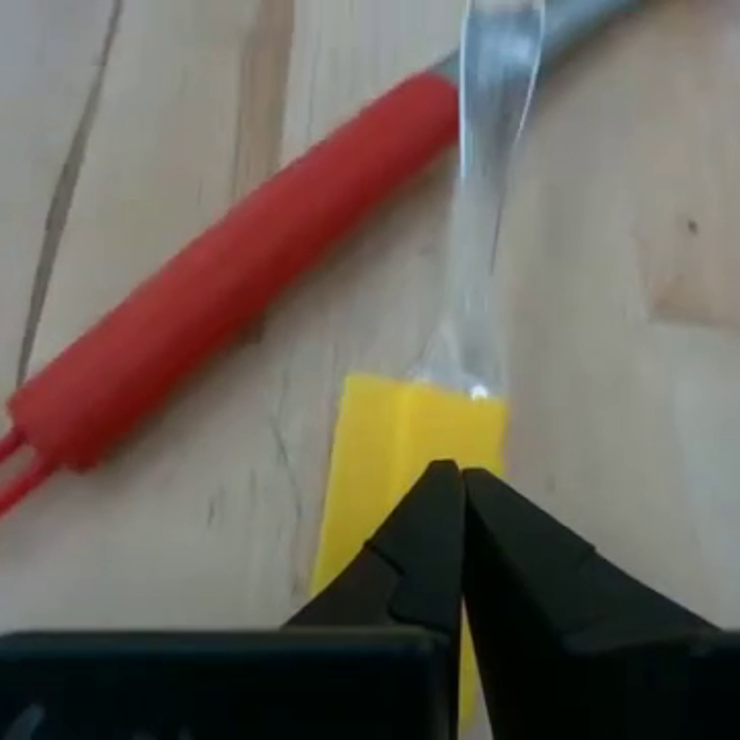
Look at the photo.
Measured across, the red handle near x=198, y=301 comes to 2 centimeters.
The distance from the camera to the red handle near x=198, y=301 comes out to 12 centimeters.
